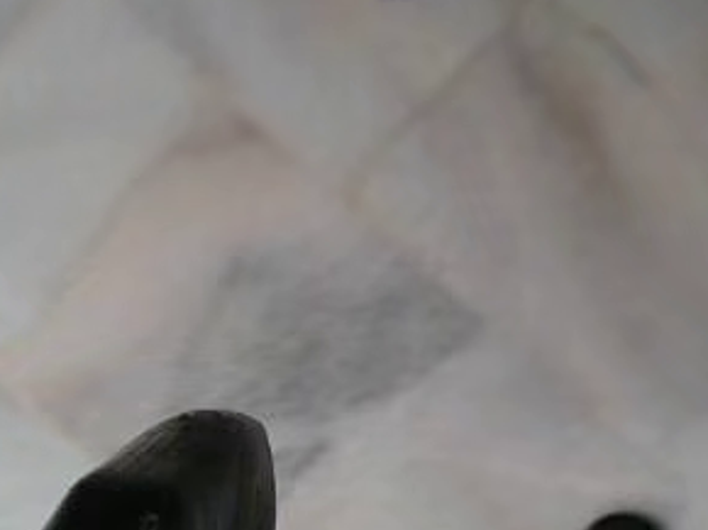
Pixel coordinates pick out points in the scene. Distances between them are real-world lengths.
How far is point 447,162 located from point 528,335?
0.134 meters

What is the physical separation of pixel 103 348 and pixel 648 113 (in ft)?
1.352

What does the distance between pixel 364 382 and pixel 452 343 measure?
65 millimetres

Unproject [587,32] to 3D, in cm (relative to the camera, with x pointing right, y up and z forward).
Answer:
(16.5, 16.3, 70.3)

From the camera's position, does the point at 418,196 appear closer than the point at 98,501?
No

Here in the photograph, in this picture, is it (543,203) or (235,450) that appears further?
(543,203)

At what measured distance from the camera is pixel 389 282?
0.681 metres

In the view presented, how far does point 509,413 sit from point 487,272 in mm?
98

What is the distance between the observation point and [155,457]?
0.270 feet

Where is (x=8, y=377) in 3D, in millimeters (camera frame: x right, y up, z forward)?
(-240, -80, 709)

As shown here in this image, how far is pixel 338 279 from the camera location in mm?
687

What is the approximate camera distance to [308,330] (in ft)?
2.237

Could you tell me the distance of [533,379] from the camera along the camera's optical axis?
0.649 m

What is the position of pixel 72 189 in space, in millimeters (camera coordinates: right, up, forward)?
(-199, 51, 734)

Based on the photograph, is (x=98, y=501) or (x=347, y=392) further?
(x=347, y=392)

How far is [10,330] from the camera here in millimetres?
716

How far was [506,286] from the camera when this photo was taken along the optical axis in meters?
0.667

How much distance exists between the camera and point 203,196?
71.6 centimetres

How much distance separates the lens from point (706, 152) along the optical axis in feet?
2.193

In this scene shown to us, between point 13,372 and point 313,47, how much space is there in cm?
31.2

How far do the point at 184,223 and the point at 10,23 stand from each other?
21.1 cm
